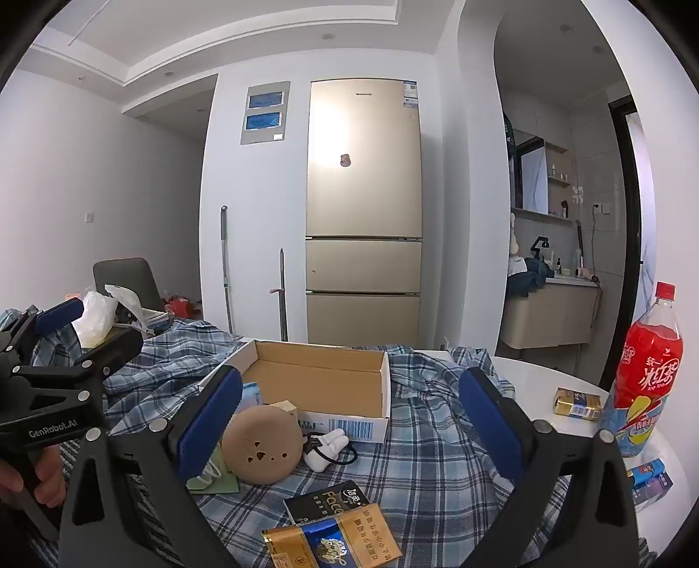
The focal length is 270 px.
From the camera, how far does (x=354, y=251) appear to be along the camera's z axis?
1179 mm

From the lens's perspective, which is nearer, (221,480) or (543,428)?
(543,428)

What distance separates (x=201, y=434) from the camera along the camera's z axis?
71 mm

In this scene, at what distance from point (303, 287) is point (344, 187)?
2.637 feet

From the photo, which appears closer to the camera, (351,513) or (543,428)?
(543,428)

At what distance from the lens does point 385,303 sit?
121.1 cm

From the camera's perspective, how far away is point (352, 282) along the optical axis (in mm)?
1206

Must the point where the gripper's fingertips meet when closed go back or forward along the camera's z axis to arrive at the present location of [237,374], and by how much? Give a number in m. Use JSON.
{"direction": "back", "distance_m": 0.025}

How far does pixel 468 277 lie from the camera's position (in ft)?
4.08

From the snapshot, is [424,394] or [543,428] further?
[424,394]

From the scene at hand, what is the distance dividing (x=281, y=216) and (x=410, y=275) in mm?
962

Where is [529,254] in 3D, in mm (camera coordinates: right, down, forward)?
(1285, -261, 1581)

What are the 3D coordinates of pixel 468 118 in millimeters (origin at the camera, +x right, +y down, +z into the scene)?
(627, -903, 1081)

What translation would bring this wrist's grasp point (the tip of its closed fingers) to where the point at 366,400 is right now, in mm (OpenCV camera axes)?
(25, 119, 231)

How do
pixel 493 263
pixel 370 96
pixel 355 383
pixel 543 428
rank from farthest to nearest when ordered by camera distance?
pixel 493 263 → pixel 370 96 → pixel 355 383 → pixel 543 428

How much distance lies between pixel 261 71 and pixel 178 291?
2.84m

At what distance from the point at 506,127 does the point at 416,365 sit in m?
1.48

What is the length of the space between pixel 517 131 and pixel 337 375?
208.7cm

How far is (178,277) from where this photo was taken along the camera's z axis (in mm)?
3053

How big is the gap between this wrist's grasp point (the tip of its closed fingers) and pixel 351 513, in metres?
0.12

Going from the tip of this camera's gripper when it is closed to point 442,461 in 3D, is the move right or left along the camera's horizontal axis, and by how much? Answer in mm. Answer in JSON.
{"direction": "right", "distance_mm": 100}

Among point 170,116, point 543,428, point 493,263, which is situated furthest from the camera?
point 170,116

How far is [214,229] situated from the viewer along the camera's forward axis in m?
1.71

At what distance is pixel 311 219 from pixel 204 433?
3.802ft

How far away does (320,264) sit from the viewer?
3.942 feet

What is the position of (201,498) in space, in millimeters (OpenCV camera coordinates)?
(-136, 190, 163)

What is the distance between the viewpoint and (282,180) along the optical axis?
162.1 cm
